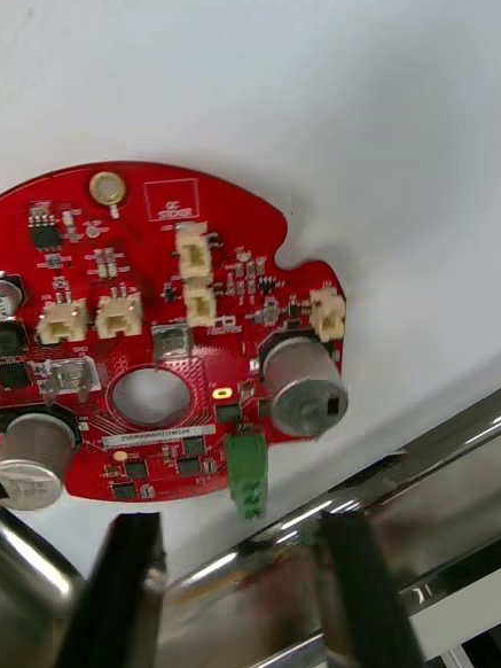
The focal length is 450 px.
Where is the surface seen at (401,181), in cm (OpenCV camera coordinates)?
(3.5, -3.5, 10.2)

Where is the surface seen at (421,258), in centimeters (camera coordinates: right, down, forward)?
(4.2, -1.8, 11.0)

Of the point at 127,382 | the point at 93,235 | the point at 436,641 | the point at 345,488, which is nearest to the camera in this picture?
the point at 93,235

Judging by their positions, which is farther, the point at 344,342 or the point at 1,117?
the point at 344,342

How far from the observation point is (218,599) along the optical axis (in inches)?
5.20

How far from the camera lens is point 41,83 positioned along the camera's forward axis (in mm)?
84

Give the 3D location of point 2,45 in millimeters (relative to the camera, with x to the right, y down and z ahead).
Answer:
(-46, -54, 80)

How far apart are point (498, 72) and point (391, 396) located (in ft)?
0.267

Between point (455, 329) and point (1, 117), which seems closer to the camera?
point (1, 117)

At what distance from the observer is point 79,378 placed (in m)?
0.099

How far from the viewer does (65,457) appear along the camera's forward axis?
0.327 feet

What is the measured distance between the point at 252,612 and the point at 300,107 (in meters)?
0.129

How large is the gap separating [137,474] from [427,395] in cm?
8.2

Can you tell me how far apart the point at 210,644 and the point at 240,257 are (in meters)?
0.107

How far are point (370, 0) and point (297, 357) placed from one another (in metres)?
0.073

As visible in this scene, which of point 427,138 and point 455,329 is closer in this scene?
point 427,138

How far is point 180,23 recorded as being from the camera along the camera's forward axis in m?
0.083

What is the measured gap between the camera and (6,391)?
9.8cm

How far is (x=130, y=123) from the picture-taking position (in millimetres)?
89

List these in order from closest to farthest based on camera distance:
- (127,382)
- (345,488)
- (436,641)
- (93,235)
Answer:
(93,235), (127,382), (345,488), (436,641)

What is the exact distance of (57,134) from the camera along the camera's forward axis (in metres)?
0.088

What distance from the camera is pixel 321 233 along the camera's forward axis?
0.104 meters
